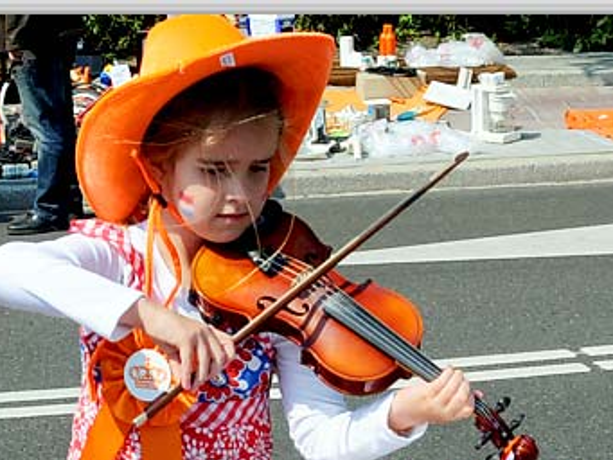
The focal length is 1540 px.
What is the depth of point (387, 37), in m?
7.707
